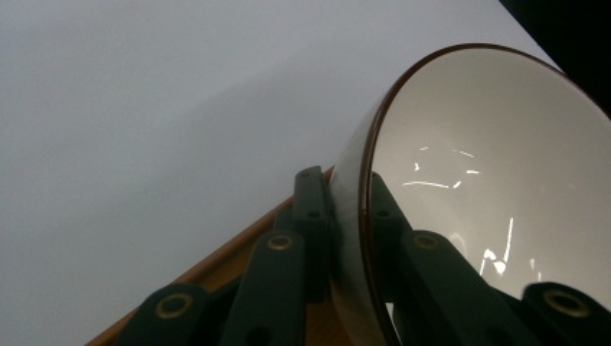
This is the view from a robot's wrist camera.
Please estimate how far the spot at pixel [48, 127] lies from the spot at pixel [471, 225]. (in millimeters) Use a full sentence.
The spot at pixel [471, 225] lies at a distance from the spot at pixel [48, 127] of about 162 mm.
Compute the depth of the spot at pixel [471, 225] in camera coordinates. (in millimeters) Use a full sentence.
The spot at pixel [471, 225] is at a depth of 125 mm.
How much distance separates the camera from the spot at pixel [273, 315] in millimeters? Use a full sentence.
The spot at pixel [273, 315] is at a depth of 50 mm.
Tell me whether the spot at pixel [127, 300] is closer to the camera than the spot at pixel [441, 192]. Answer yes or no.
yes
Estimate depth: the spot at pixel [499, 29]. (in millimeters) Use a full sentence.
The z-distance from the camera to the spot at pixel [499, 29] is 278 mm.
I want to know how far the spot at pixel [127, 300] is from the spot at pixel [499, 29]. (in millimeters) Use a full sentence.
The spot at pixel [127, 300] and the spot at pixel [499, 29] sit about 337 mm from each other.
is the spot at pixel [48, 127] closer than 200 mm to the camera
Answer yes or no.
yes
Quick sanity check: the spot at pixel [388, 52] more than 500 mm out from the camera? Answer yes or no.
no
